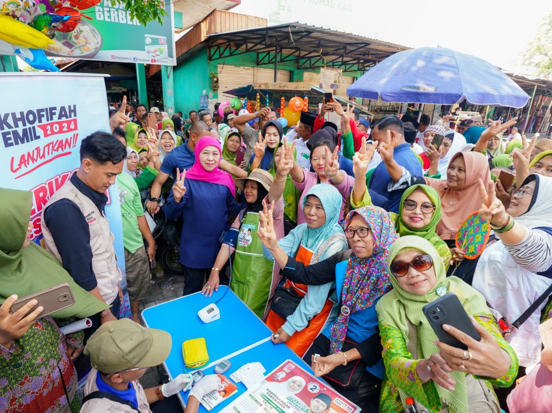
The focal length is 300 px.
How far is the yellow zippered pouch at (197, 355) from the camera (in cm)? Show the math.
Edge pixels: (190, 339), (197, 368)
True size ≈ 19.3 cm
Apparent size = √((197 - 190)² + (368 - 339)²) = 30 px
Distance from the camera = focal length · true size / apparent size = 300 · 19.3 / 30 = 193.0 cm
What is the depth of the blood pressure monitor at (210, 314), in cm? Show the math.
Edge pixels: (199, 319), (218, 309)
True size ≈ 16.7 cm
Apparent size = √((218 - 199)² + (319 - 309)²) = 21 px
Distance from the camera = focal length · true size / apparent size = 300 · 16.7 / 21 = 238.6 cm
